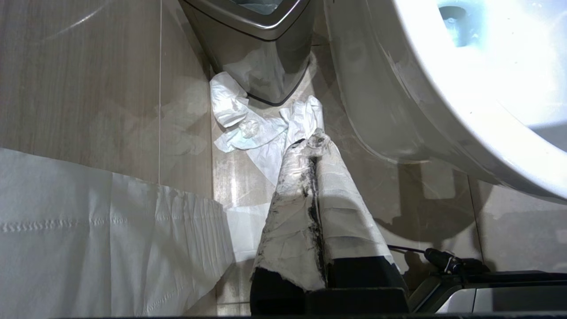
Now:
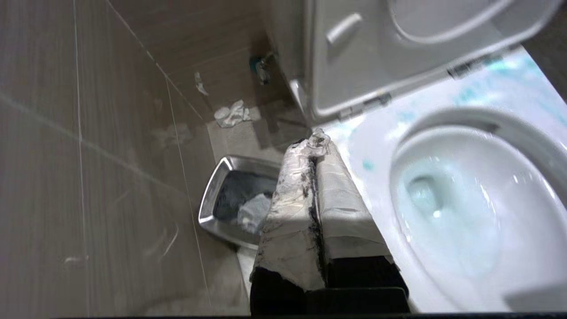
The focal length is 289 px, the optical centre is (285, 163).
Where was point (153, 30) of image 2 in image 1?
out of view
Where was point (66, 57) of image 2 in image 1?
out of view
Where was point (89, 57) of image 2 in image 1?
out of view
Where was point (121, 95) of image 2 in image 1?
out of view
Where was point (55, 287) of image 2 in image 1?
out of view
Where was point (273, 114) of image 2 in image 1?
out of view
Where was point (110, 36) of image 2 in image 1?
out of view
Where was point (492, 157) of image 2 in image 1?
out of view
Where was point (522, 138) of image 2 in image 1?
out of view
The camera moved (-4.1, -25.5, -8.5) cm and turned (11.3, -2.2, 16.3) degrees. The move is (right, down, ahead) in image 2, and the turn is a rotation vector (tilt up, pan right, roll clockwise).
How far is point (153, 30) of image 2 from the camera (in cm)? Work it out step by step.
Match in image 1: out of view, so can't triangulate
Depth by eye ~ 70.4 cm
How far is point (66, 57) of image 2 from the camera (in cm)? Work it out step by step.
Match in image 1: out of view, so can't triangulate
Depth by eye ~ 45.0 cm
